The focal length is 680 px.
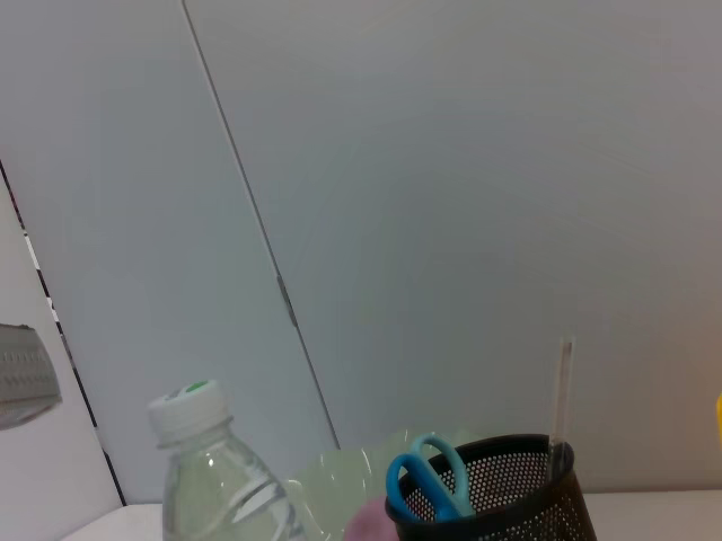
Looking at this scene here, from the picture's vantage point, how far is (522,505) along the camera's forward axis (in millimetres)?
254

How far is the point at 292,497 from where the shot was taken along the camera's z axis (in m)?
0.542

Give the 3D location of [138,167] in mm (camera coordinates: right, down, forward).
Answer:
(-229, -104, 683)

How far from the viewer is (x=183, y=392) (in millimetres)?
291

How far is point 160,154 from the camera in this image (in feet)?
2.159

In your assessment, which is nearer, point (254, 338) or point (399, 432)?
point (399, 432)

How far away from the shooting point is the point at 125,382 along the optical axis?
31.43 inches

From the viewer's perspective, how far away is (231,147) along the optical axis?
1.964 ft

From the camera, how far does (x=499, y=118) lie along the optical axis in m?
0.450

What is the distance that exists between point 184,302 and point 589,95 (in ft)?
1.462

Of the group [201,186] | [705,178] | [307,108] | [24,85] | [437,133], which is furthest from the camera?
[24,85]

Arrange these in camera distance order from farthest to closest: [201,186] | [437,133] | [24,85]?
[24,85] > [201,186] > [437,133]

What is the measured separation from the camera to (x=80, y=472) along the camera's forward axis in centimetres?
84.4

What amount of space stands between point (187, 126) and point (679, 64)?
1.366 ft

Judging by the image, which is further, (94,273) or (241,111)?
(94,273)

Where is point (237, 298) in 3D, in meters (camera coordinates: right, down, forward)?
(-0.123, 0.025, 0.644)

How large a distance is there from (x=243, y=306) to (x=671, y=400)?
1.235ft

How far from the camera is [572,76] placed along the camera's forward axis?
41.8 cm

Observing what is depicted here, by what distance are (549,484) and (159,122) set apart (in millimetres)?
518

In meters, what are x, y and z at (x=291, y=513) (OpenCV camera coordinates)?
(-0.033, 0.105, 0.298)

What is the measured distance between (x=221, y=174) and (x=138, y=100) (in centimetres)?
12.4

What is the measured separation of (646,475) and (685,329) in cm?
10.5

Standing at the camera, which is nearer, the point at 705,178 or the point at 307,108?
the point at 705,178
